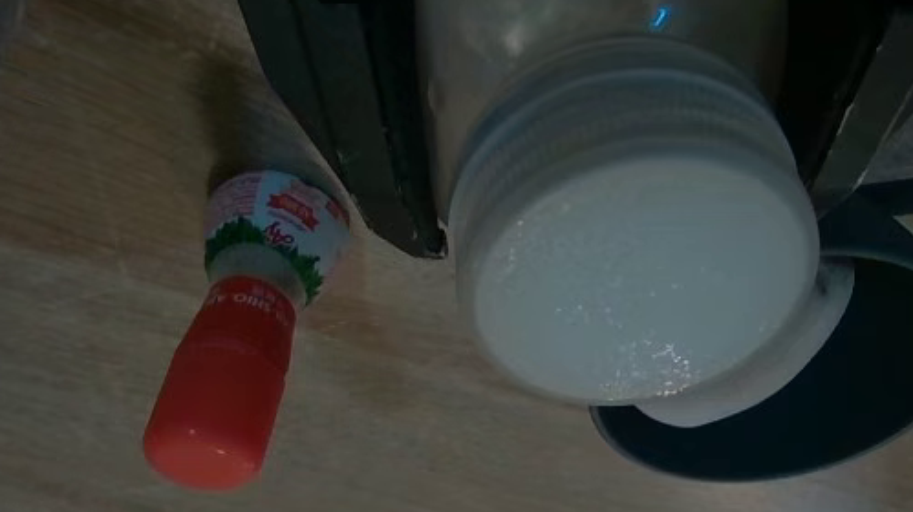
Quick one: is the white cap at <632, 214> under 3 inches wide? Format: JSON

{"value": true}

